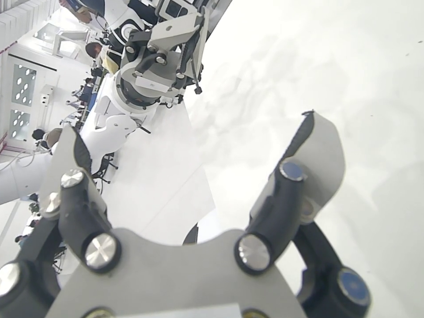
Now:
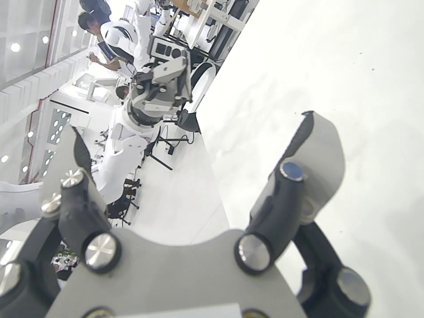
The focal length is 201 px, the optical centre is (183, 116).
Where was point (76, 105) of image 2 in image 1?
[41, 61]
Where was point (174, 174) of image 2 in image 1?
[153, 137]
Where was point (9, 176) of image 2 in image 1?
out of view
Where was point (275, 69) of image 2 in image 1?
[283, 47]
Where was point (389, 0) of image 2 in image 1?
out of view
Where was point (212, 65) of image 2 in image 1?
hidden
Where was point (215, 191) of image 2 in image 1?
[192, 155]
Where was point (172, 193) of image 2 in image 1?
[150, 155]
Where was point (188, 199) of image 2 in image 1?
[165, 161]
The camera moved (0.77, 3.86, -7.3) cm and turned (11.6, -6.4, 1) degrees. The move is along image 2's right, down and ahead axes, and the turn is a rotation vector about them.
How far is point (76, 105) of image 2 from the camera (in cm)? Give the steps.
Same point in image 1: (41, 61)
Lens distortion: small
With the camera's turn undone = (41, 61) rotated by (-11.6, 6.4, -1) degrees = (76, 107)
Disparity in y = 107 - 105 = 2 px, too small to triangulate
Depth: about 510.7 cm
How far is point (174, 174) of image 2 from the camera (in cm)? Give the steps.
Same point in image 1: (153, 137)
Lens distortion: small
With the camera's turn undone = (153, 137) rotated by (-11.6, 6.4, -1) degrees = (176, 180)
Disparity in y = 180 - 174 = 6 px, too small to triangulate
Depth: about 288.3 cm
